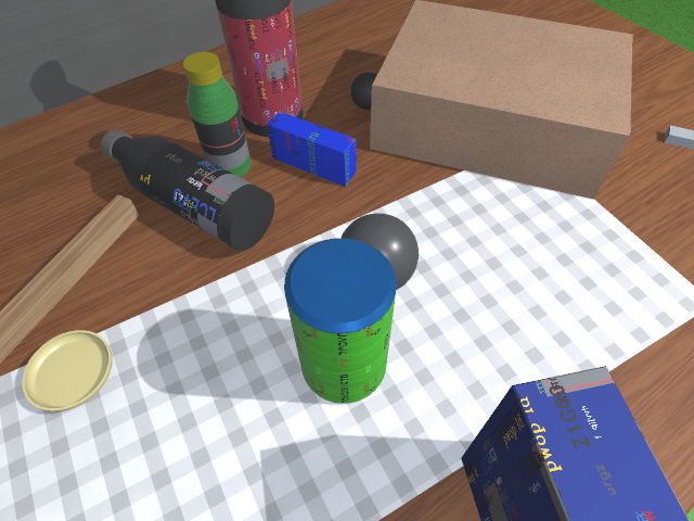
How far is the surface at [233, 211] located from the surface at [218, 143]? About 93 mm.
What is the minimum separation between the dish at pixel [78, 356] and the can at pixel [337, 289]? About 146 mm.
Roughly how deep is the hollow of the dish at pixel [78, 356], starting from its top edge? About 7 mm.
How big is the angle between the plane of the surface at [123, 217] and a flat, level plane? About 89 deg.
